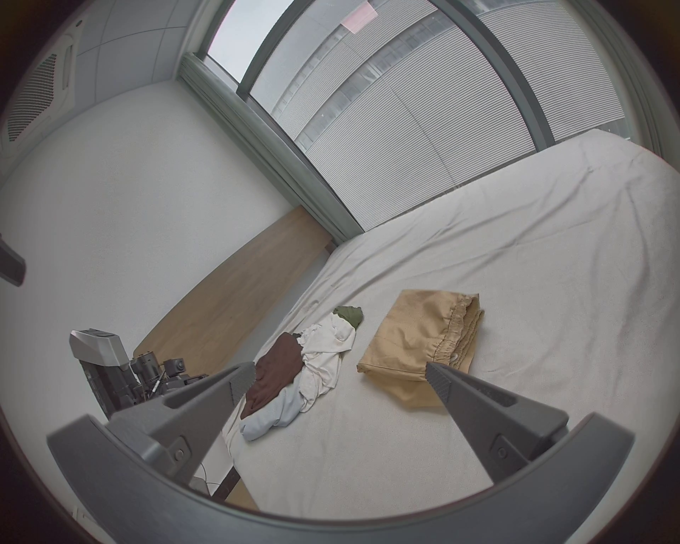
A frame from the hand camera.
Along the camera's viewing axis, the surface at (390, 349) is 35.0 cm out.
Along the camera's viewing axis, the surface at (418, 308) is 41.8 cm out.
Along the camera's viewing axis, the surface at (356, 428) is 30.3 cm out.
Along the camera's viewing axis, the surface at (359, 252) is 108.5 cm out.
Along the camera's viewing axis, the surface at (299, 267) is 126.0 cm out.
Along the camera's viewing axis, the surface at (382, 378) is 33.6 cm out.
